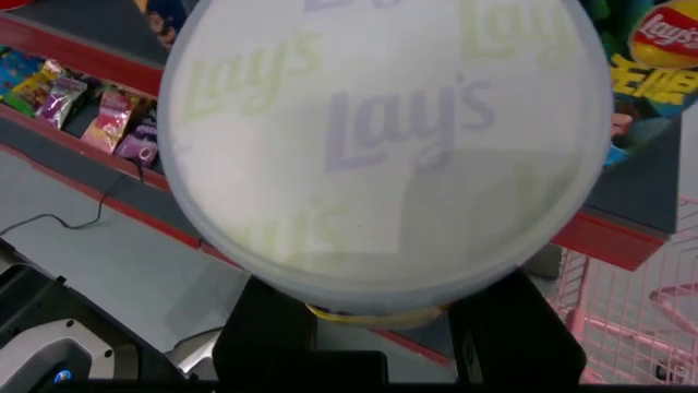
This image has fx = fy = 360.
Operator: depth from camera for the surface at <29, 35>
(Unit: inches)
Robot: 19.1 inches
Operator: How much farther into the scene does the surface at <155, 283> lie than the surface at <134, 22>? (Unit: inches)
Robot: 29.7 inches
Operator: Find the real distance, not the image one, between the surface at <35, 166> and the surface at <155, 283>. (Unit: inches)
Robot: 28.0 inches
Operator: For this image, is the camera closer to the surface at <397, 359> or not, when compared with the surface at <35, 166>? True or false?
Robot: true
